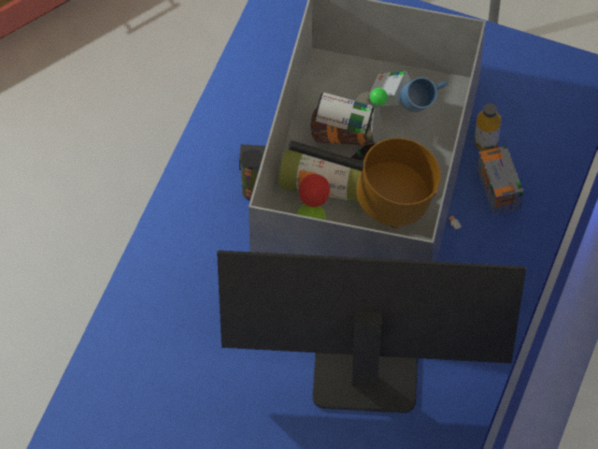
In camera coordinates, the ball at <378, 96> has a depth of 5.49 metres.
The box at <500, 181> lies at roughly 5.44 metres from the camera.
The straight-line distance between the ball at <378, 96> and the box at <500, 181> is 0.33 metres.
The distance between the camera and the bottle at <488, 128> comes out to 5.49 metres.
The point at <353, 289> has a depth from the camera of 4.95 metres.
